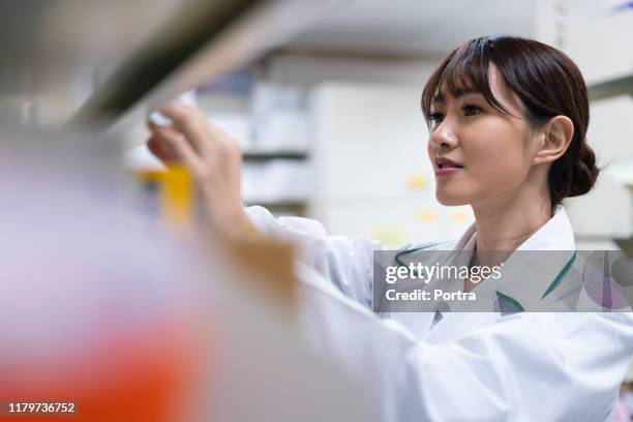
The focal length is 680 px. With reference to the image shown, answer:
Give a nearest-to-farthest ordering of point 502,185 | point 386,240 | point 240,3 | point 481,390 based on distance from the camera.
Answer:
point 240,3 → point 481,390 → point 502,185 → point 386,240

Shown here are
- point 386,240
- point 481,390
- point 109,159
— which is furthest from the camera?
point 386,240

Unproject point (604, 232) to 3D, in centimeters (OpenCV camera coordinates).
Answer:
(67, 5, 158)

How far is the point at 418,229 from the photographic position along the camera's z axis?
365cm

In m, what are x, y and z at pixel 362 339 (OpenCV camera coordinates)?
(0.03, 0.09, 0.45)

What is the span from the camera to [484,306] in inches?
29.5

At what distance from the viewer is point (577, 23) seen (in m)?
1.51

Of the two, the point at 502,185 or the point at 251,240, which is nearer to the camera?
the point at 251,240

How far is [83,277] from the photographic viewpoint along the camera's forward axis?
294mm

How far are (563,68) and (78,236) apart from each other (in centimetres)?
70

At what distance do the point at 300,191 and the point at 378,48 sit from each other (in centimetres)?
112

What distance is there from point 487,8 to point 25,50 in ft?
11.3

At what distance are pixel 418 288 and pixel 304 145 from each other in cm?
291

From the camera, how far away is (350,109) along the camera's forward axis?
140 inches

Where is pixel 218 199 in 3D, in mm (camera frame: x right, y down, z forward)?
(-59, -7, 408)

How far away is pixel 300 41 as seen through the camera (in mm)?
3896

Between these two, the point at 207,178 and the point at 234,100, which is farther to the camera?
the point at 234,100

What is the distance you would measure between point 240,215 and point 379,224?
3.23 m

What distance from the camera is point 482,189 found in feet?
2.60

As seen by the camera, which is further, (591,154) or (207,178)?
(591,154)

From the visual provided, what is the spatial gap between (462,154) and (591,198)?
3.13 feet

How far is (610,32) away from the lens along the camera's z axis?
1.50 metres

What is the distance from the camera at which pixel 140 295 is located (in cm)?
30
